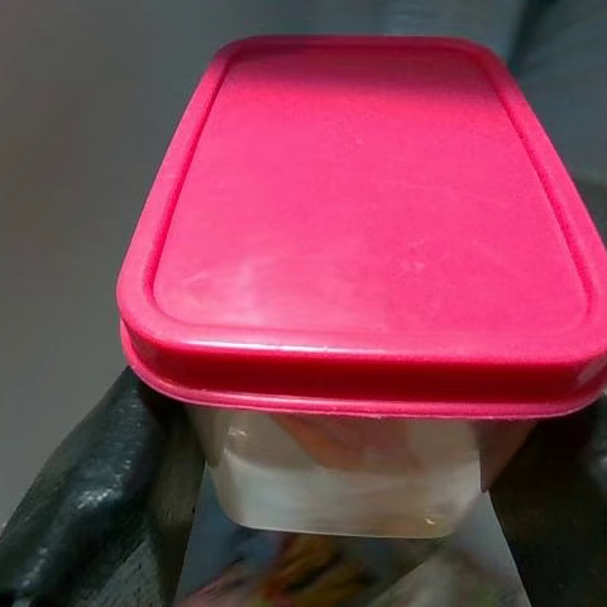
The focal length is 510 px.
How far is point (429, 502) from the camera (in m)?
0.088
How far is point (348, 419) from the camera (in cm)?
7.2
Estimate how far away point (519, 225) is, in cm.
7.1
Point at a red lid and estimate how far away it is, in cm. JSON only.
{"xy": [367, 239], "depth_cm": 7.0}
